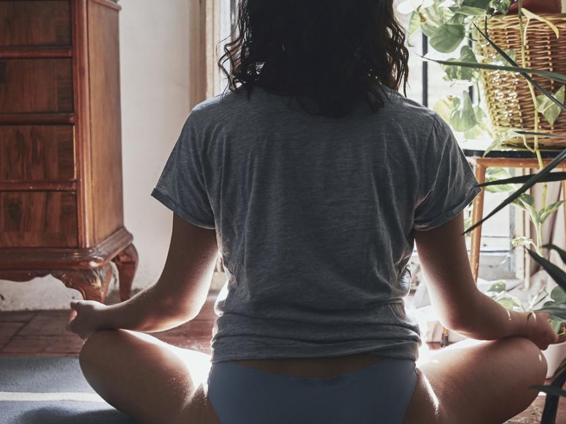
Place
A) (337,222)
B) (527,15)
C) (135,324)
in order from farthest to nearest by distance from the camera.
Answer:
1. (527,15)
2. (135,324)
3. (337,222)

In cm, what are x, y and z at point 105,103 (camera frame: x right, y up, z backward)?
(-50, 31, -269)

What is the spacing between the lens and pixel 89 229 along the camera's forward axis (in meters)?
2.53

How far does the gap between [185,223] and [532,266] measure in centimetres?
168

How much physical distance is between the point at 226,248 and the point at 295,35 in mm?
376

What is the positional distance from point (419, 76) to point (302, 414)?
7.38 ft

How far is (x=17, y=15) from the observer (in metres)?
2.45

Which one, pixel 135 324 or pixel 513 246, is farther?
pixel 513 246

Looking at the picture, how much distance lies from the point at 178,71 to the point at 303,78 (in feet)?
5.86

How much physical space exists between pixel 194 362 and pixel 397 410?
0.48m

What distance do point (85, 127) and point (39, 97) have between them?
139 millimetres

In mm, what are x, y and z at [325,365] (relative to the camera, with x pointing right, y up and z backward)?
(69, -245, -1508)

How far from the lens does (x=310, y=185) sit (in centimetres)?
147

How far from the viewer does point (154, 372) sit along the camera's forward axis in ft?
5.86

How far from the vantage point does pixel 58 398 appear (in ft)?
7.10

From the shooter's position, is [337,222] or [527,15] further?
[527,15]

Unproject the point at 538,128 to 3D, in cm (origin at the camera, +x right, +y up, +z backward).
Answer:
(62, 20, -224)

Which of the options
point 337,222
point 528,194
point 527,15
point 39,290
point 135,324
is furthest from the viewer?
point 39,290

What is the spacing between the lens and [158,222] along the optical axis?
3265mm

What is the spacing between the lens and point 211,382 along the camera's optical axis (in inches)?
61.8

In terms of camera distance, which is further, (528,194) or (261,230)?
(528,194)

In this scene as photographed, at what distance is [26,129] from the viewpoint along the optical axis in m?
2.47

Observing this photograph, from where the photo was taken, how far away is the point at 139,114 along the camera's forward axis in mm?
3222
